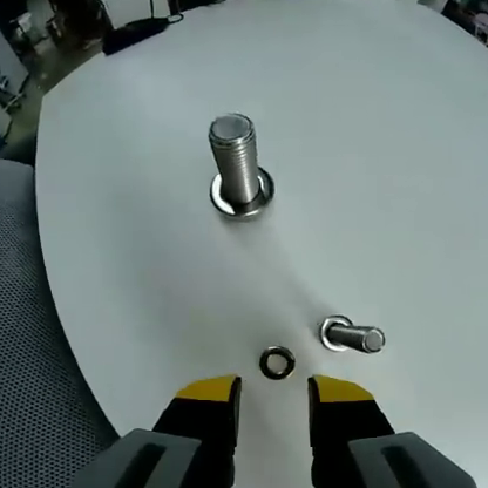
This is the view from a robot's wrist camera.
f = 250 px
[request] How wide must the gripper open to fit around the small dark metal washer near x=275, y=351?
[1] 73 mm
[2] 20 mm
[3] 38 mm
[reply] 2
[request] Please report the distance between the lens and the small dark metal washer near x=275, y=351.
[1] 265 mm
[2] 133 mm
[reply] 2
